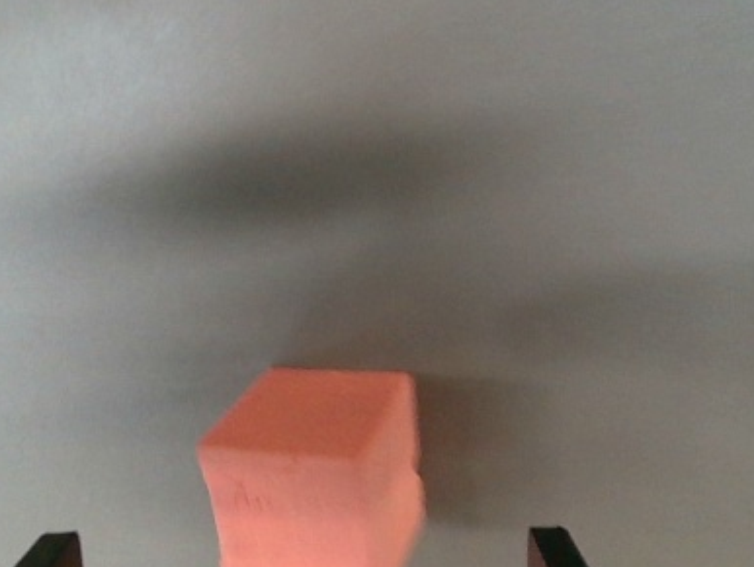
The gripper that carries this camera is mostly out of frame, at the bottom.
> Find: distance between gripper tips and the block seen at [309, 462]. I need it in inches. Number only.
2.6
